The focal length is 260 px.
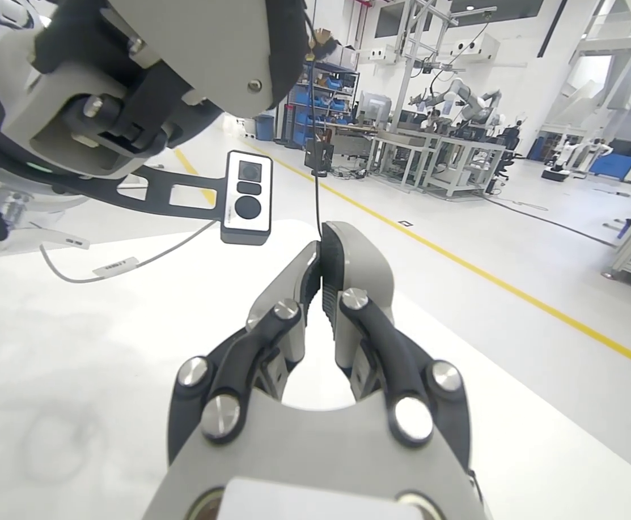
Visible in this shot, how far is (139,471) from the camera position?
22.4 centimetres

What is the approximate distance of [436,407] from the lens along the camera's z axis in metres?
0.064

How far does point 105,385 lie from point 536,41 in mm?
7267

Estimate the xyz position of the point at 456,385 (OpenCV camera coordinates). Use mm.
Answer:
(36, 31, 67)

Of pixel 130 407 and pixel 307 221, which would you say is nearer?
pixel 130 407

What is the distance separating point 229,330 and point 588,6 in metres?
7.348

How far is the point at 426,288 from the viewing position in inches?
65.72

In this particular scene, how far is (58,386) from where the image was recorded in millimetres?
264

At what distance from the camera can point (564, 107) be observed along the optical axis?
4766 mm

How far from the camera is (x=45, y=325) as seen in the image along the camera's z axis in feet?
1.024

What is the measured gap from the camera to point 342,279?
0.102 m

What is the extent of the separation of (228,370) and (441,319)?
62.24 inches

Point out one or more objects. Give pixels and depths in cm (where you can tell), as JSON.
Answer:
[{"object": "thin black zip tie", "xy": [316, 128]}, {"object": "black bracket", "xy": [219, 184], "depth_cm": 17.9}]

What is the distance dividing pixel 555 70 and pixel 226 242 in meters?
7.092

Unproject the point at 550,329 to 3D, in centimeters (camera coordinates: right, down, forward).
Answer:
(136.3, 39.5, 148.2)

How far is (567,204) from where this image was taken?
4.072 m

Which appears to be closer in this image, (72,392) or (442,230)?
(72,392)

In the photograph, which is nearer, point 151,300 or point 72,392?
point 72,392
